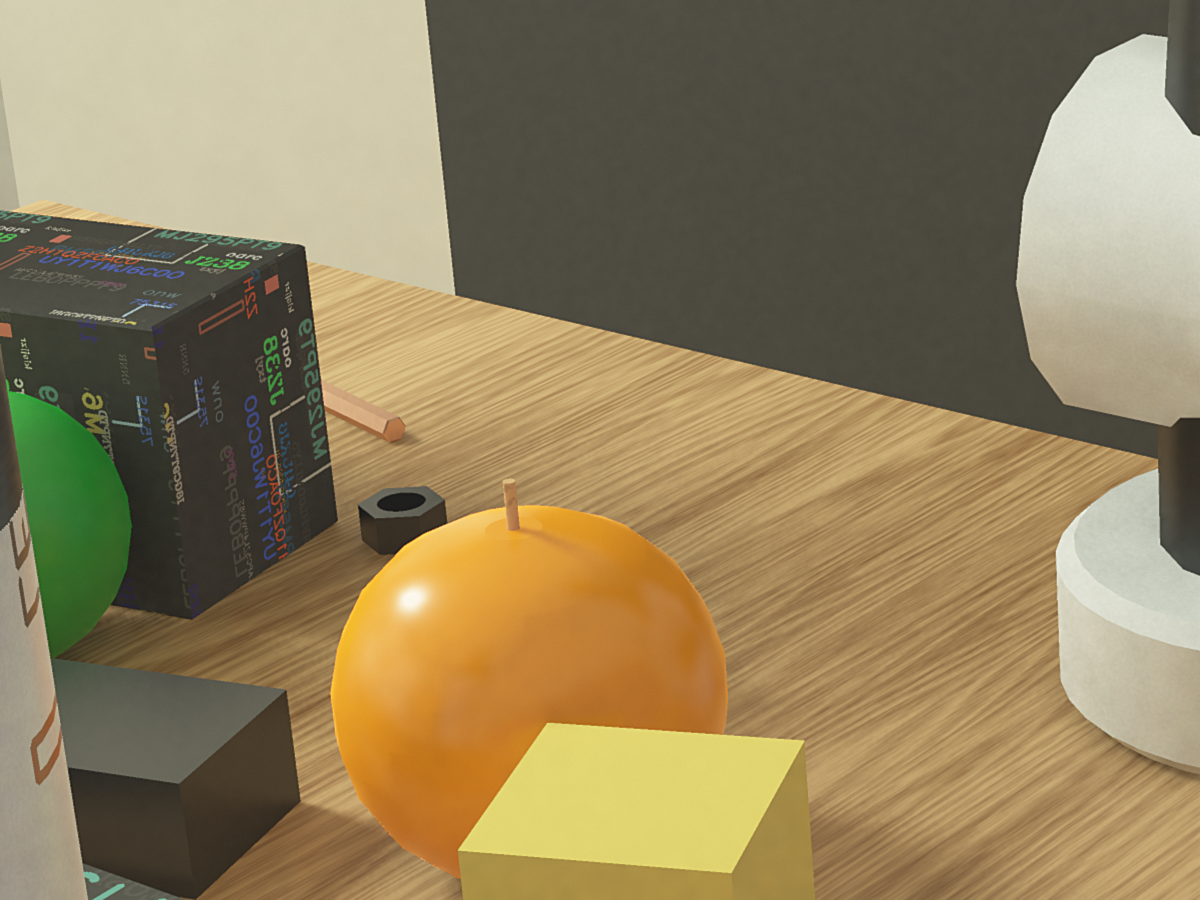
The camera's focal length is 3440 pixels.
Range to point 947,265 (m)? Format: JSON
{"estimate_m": 1.168}

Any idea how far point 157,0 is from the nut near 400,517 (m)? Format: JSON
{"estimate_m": 2.359}

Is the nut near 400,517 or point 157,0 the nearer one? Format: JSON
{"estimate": "nut near 400,517"}

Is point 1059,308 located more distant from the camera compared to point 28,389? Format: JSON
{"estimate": false}

